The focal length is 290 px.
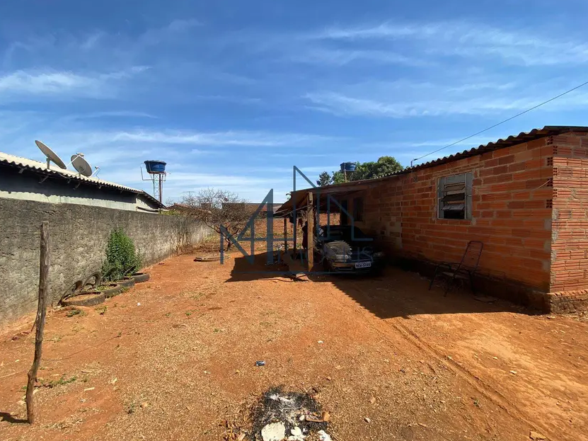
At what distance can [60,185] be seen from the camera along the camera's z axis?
981cm

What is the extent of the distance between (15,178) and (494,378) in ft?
38.0

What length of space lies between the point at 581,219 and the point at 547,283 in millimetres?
1334

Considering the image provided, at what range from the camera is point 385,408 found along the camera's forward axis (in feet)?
8.69

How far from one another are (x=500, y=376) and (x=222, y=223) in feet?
46.1

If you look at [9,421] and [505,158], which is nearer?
[9,421]

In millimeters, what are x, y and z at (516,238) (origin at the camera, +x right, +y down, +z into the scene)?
(4211, 350, 5351)

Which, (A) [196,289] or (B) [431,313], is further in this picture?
(A) [196,289]

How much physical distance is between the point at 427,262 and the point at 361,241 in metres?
2.29

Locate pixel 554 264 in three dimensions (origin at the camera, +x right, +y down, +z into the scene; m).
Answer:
(4.43, 0.75, 4.81)

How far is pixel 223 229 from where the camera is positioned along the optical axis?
14.8 metres

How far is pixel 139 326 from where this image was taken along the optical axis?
482cm

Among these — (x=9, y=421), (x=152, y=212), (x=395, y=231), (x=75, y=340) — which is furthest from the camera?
(x=152, y=212)

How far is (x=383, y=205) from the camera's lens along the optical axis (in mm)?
10115

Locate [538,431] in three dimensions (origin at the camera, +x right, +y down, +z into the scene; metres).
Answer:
(2.02, 1.75, 2.35)

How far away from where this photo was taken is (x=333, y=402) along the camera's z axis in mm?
2747

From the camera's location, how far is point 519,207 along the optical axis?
5.32 metres

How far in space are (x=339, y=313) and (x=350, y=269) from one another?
9.74 feet

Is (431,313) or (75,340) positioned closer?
(75,340)

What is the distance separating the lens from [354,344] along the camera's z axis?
4.05m

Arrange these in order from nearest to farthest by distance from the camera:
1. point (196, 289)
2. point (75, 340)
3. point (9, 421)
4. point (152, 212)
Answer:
point (9, 421) < point (75, 340) < point (196, 289) < point (152, 212)

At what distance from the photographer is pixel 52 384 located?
306cm

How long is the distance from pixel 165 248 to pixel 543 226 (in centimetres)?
1280
